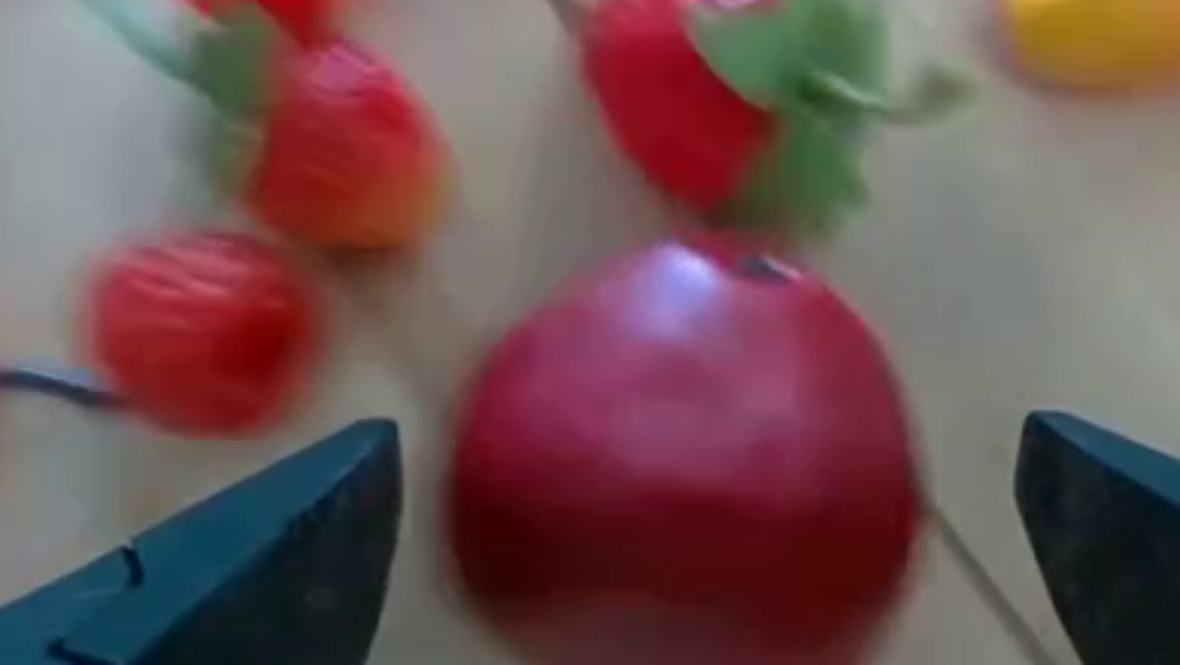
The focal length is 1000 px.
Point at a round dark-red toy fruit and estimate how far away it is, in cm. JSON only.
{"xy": [684, 520], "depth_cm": 8.0}
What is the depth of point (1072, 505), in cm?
9.6
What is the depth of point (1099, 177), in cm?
13.3
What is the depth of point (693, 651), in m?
0.08
